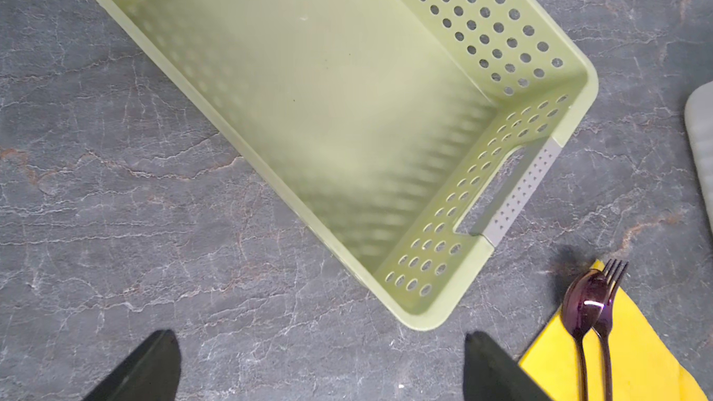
1. Would a gripper entering from the right border of the photo reach the fork at (613, 273) sooner than one entering from the left border?
yes
2. Because of the fork at (613, 273), which side of the frame is the risky lane, left or right?
right
